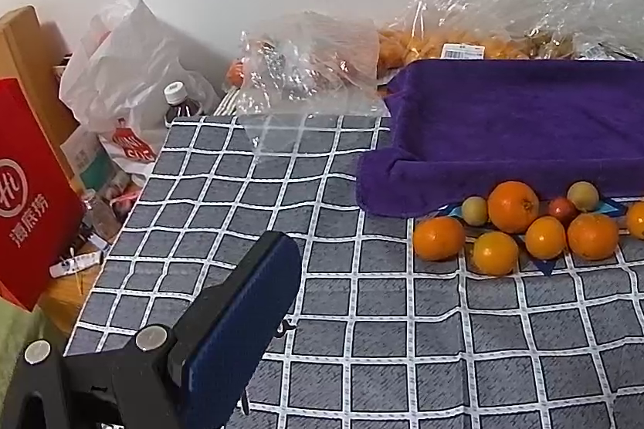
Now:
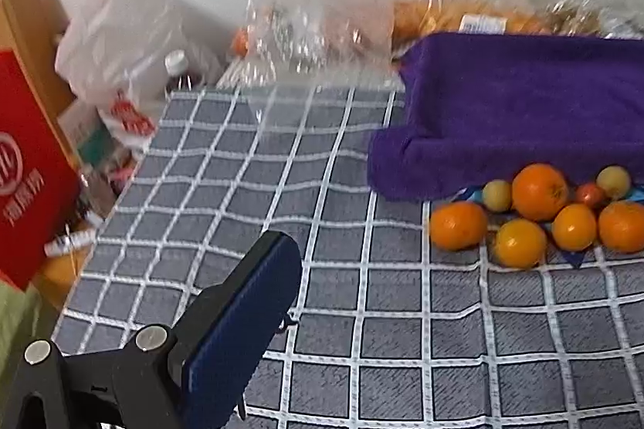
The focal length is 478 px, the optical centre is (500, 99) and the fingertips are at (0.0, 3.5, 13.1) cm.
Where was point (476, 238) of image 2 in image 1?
[456, 249]
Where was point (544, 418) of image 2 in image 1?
[518, 408]
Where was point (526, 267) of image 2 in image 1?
[501, 274]
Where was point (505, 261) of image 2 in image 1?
[481, 269]
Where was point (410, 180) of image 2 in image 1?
[396, 198]
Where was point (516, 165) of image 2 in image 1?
[491, 182]
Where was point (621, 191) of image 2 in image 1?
[589, 204]
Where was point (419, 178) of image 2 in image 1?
[404, 196]
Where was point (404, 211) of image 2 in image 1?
[390, 226]
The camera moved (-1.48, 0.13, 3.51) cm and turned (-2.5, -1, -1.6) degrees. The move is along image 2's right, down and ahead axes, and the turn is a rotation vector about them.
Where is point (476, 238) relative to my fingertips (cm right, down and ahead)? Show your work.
In image 1: (456, 249)
Lens distortion: too large to triangulate
Estimated depth: about 31.9 cm
Right of the camera: about -1.7 cm
Down from the camera: about 9.6 cm
From the fingertips = (right, down, depth) - fingertips = (-1.7, 9.6, 31.9) - (0.0, 3.5, 13.1) = (-1.7, 6.1, 18.8) cm
Between the fingers? no
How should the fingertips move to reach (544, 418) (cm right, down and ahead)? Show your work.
In image 1: (518, 408)
Lens distortion: too large to triangulate
Estimated depth: about 22.2 cm
Right of the camera: about 2.4 cm
Down from the camera: about 17.8 cm
From the fingertips = (right, down, depth) - fingertips = (2.4, 17.8, 22.2) - (0.0, 3.5, 13.1) = (2.4, 14.3, 9.1) cm
Between the fingers? no
